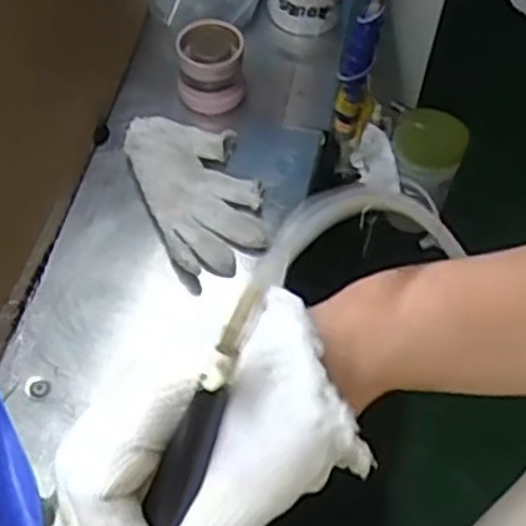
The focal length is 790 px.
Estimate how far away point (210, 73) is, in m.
0.750
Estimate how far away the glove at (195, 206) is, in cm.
73.0
